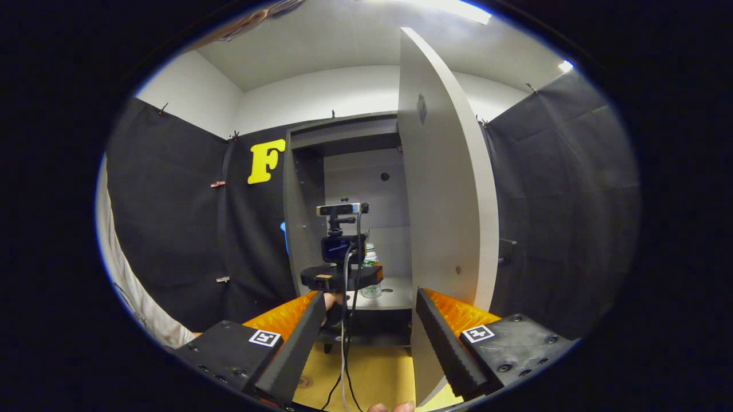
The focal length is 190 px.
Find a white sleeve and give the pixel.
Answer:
(131,292)

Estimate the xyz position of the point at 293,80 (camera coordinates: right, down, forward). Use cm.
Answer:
(-56.5, -112.4, 97.0)

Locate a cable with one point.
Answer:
(343,356)

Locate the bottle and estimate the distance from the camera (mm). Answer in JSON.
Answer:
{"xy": [372, 290], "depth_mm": 589}

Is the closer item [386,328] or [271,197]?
[386,328]

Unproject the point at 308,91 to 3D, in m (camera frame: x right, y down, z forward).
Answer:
(-0.409, -0.936, 0.976)

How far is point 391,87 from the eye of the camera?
3.504 feet

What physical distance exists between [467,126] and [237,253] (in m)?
1.118

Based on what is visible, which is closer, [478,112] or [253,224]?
[253,224]

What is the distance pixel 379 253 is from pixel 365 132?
57.4 centimetres

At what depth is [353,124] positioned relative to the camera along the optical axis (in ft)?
1.559

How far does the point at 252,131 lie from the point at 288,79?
1.898 ft

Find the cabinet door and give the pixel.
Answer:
(446, 189)

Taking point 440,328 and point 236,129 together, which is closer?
point 440,328

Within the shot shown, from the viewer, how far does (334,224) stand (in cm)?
28.2

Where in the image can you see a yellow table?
(378, 372)

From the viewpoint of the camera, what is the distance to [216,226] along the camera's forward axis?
0.790 m

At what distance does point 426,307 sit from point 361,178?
0.739 m

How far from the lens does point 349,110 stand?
3.292 ft

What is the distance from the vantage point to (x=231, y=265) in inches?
31.35

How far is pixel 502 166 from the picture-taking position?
99.8 cm

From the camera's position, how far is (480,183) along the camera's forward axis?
0.093m

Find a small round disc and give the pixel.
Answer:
(306, 382)
